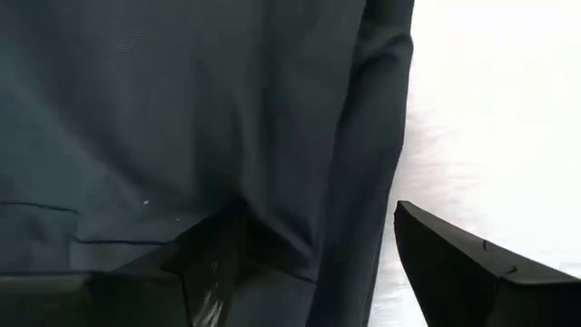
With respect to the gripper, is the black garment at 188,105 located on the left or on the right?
Left
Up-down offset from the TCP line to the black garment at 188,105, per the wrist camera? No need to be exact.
Up by 0.04 metres
